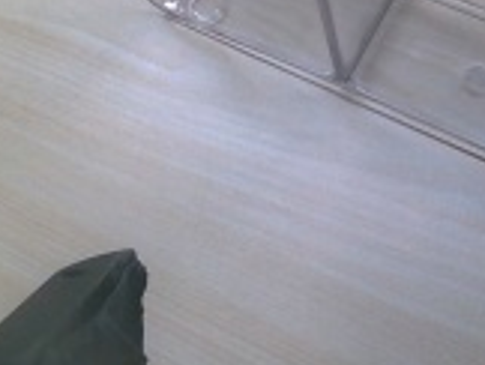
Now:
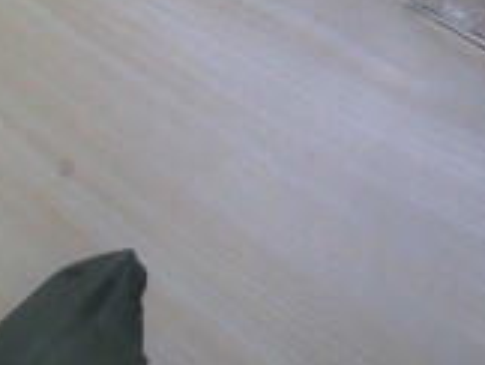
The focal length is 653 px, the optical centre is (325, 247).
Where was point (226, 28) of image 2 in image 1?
[22, 50]
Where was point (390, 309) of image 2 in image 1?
[170, 253]
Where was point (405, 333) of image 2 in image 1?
[182, 269]
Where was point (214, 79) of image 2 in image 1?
[17, 93]
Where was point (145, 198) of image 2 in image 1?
out of view
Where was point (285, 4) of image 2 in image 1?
[67, 25]
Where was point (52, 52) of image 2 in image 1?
out of view
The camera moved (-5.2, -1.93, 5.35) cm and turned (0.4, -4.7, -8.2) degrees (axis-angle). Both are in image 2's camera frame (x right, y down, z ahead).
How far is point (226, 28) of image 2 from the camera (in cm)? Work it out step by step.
Same point in image 1: (22, 50)
Lens distortion: small
Without the rotation = (22, 50) rotated by (-0.4, 4.7, 8.2) degrees = (115, 25)
Parallax in x = 115 - 226 = -111 px
Pixels from centre = 115 - 325 = -210 px
Depth = (focal length × move right - pixels from centre × move ahead) / parallax = (653 × (-5.2) - (-210) × 5.35) / (-111) = (-3395.6 - (-1123.5)) / (-111) = -2272.1 / (-111) = 20.5 cm
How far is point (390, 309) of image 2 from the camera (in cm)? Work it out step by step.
Same point in image 1: (170, 253)
Lens distortion: small
Without the rotation = (170, 253) rotated by (-0.4, 4.7, 8.2) degrees = (226, 239)
Parallax in x = 226 - 390 = -164 px
Pixels from centre = 226 - 325 = -99 px
Depth = (focal length × move right - pixels from centre × move ahead) / parallax = (653 × (-5.2) - (-99) × 5.35) / (-164) = (-3395.6 - (-529.65)) / (-164) = -2865.95 / (-164) = 17.5 cm
